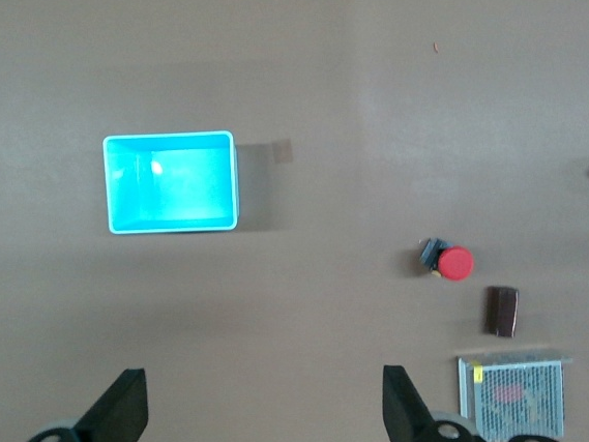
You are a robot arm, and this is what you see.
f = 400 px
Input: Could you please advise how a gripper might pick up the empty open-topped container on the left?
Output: It could gently pinch one of the container's side walls at the rim, with one finger inside and one outside, and lift it slowly.
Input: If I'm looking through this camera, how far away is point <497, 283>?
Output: 52.2 cm
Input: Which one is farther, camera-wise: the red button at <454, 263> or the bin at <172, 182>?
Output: The bin
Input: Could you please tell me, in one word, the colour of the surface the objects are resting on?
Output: Grey
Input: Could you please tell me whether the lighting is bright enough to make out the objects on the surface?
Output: Yes, the lighting is bright enough to make out the objects clearly.
